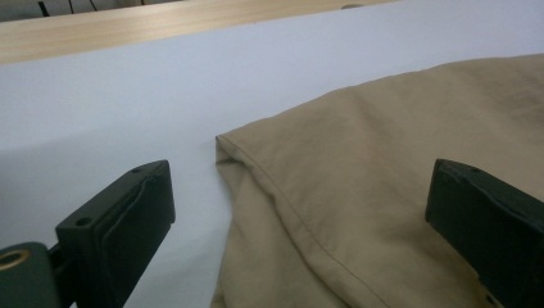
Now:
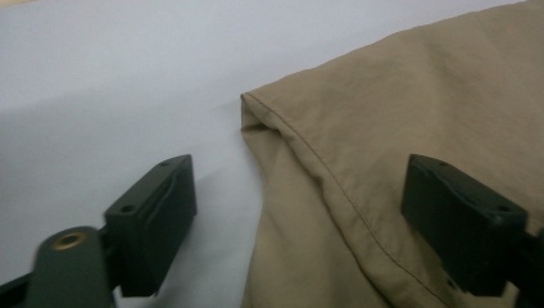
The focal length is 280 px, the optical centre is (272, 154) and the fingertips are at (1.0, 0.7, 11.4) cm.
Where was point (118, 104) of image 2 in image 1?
[115, 143]
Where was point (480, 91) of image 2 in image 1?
[395, 134]
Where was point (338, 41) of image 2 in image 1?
[290, 96]
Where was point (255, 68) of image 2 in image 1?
[226, 116]
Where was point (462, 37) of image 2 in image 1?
[383, 94]
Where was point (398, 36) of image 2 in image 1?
[334, 94]
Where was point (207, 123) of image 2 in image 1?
[188, 158]
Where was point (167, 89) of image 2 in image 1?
[155, 131]
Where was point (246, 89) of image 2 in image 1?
[220, 132]
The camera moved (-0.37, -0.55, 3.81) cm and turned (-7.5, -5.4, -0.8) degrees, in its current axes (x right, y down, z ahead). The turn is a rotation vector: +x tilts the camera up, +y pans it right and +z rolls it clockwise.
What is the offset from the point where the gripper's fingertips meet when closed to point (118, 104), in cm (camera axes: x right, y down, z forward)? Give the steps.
In image 1: (115, 143)
Lens distortion: small
Without the rotation = (115, 143) rotated by (7.5, 5.4, 0.8) degrees = (147, 105)
Parallax in x = 147 - 118 = 29 px
Pixels from centre = 147 - 272 = -125 px
Depth = (focal length · move right - pixels from centre · move ahead) / parallax = (280 · (-0.37) - (-125) · 3.81) / 29 = (-103.6 - (-476.25)) / 29 = 372.65 / 29 = 12.8 cm
Right of the camera = (x - centre x) · depth / focal length = (118 - 272) · 12.8 / 280 = -7.0 cm
Down from the camera = (y - centre y) · depth / focal length = (104 - 154) · 12.8 / 280 = -2.3 cm
From the fingertips = (right, down, depth) - fingertips = (-7.0, -2.3, 12.8) - (1.0, 0.7, 11.4) = (-8.0, -3.0, 1.4) cm
Would closing now pinch that exact spot? no
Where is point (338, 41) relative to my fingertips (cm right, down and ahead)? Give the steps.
In image 1: (290, 96)
Lens distortion: small
Without the rotation = (290, 96) rotated by (7.5, 5.4, 0.8) degrees = (319, 56)
Parallax in x = 319 - 338 = -19 px
Pixels from centre = 319 - 272 = 47 px
Depth = (focal length · move right - pixels from centre · move ahead) / parallax = (280 · (-0.37) - 47 · 3.81) / (-19) = (-103.6 - 179.07) / (-19) = -282.67 / (-19) = 14.9 cm
Right of the camera = (x - centre x) · depth / focal length = (338 - 272) · 14.9 / 280 = 3.5 cm
Down from the camera = (y - centre y) · depth / focal length = (41 - 154) · 14.9 / 280 = -6.0 cm
From the fingertips = (right, down, depth) - fingertips = (3.5, -6.0, 14.9) - (1.0, 0.7, 11.4) = (2.5, -6.7, 3.5) cm
Would closing now pinch that exact spot? no
